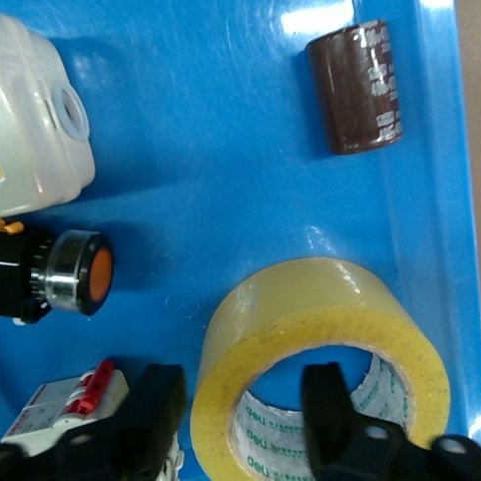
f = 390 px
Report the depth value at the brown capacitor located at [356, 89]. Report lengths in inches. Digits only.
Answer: 5.4
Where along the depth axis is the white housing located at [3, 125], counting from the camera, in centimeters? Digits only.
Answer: 11.1
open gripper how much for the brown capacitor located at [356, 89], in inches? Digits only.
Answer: 1.1
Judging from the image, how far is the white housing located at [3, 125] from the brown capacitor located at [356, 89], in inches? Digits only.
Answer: 4.4
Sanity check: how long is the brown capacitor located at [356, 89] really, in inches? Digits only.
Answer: 1.6
